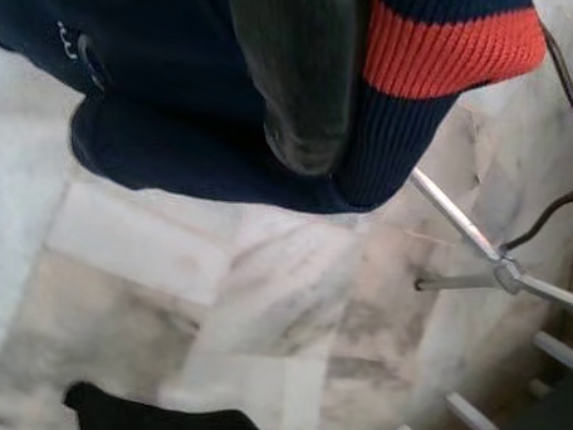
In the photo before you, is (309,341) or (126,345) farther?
(309,341)

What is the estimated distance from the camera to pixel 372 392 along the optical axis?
1.236m

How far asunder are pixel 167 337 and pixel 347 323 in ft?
1.301

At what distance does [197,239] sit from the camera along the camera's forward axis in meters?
0.858

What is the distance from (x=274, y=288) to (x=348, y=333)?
0.825 feet

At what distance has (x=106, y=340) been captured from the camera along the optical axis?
0.851 m

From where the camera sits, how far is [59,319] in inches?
31.53

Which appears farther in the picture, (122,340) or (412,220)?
(412,220)

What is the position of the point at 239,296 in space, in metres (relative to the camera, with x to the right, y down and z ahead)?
(-0.085, 0.150, 0.935)

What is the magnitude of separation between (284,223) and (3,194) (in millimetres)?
440

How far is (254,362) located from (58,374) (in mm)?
353

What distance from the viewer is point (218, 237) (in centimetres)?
87.3

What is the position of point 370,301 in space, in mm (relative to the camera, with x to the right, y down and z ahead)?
(187, 192, 1107)

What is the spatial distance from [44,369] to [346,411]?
69.8 centimetres

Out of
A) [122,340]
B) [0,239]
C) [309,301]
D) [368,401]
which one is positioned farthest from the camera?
[368,401]

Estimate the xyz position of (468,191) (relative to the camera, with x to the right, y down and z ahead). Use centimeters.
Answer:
(42.7, -5.5, 114.7)

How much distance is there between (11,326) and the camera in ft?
2.532

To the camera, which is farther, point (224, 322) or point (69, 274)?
point (224, 322)

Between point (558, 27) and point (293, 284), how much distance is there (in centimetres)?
84.7

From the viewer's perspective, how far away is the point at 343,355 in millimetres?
1130

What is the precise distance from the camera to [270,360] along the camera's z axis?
1027mm

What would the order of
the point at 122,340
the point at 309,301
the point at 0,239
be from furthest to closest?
the point at 309,301
the point at 122,340
the point at 0,239

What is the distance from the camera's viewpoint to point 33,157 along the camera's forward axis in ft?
2.302
